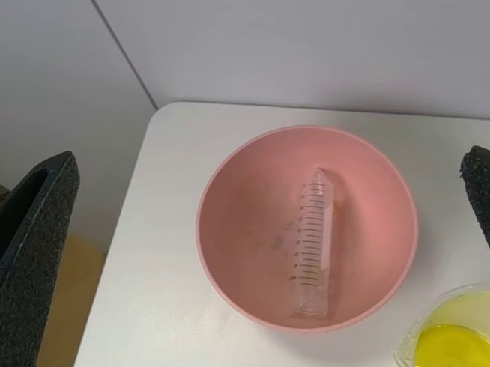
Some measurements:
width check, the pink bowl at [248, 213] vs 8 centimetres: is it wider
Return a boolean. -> True
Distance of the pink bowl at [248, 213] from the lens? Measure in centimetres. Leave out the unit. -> 39.2
